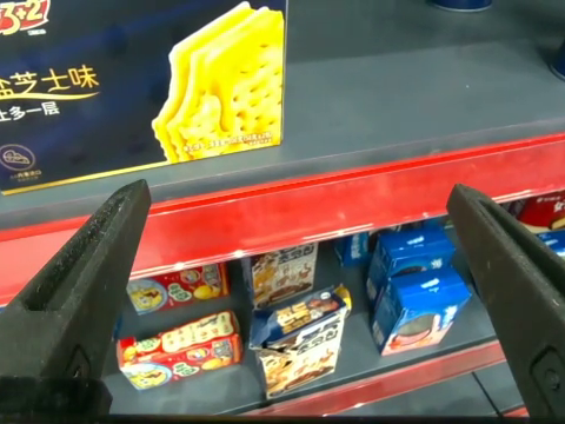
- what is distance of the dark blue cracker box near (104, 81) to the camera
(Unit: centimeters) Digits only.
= 17.5
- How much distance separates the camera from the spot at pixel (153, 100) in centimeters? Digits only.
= 18.8
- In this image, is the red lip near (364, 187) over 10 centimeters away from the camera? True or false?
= True.
